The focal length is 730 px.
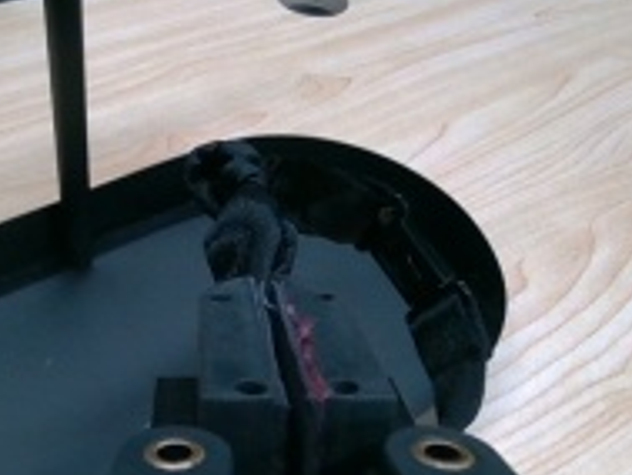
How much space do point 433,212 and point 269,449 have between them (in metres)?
0.27

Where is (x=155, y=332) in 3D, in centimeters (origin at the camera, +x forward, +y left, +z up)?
(28.7, 6.5, -3.9)

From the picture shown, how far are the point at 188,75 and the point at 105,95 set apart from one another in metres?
0.05

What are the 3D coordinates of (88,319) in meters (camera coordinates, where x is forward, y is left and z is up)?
(0.285, 0.093, -0.033)

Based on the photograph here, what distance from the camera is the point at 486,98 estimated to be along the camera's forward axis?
46.1cm

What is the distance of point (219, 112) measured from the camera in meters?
0.41

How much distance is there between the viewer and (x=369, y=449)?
7.8 cm

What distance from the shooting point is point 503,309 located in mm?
297

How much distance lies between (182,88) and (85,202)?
15.5 cm

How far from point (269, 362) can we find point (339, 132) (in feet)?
1.10

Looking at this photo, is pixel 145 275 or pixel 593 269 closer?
pixel 145 275

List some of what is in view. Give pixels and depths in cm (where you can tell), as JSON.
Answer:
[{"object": "black strap", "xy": [423, 289]}, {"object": "black post", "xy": [61, 68], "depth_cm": 23.2}]

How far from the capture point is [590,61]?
513 millimetres

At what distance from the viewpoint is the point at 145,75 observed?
42.1 centimetres

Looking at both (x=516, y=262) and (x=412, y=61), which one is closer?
(x=516, y=262)

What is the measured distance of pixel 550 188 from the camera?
1.338 feet

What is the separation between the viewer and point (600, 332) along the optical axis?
338mm

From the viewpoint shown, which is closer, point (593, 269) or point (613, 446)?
point (613, 446)
